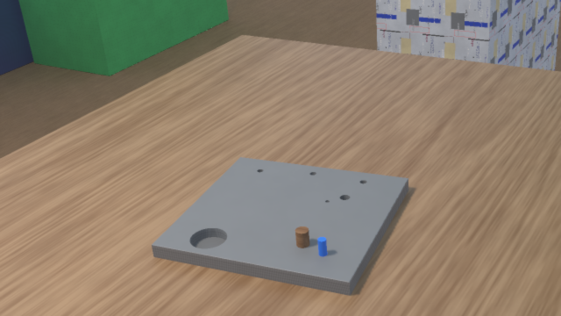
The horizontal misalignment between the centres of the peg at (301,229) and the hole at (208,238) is 0.09 m.
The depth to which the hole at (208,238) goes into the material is 0.01 m.
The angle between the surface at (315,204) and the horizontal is 0 deg.
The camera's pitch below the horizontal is 27 deg.
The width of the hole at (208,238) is 0.04 m.
